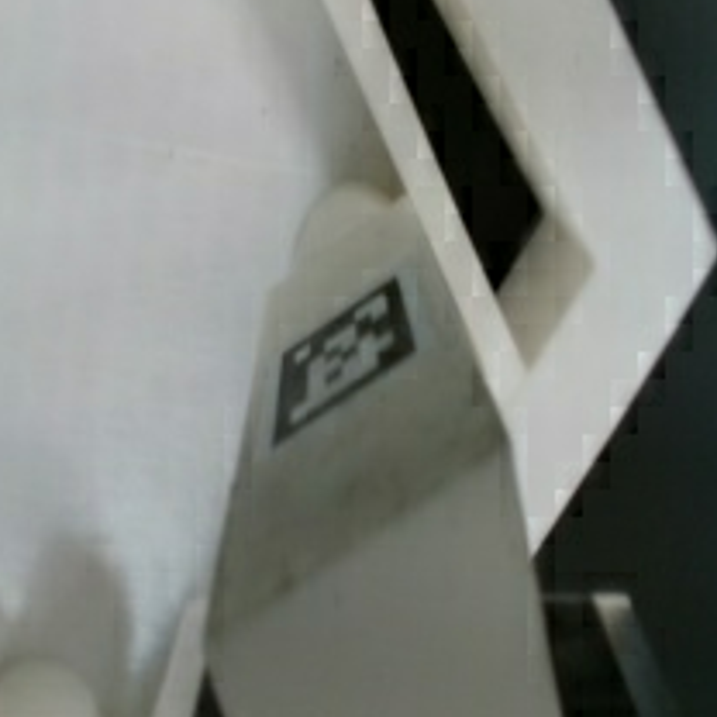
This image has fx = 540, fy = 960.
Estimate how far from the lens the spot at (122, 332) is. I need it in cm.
13.1 centimetres.

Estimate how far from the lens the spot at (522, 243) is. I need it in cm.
13.1 centimetres.

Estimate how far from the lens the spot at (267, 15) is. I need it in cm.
12.5 centimetres.

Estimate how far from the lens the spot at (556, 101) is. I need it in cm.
10.6 centimetres.

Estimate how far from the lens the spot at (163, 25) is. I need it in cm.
12.4 centimetres.

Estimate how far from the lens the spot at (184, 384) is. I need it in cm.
12.9 centimetres.

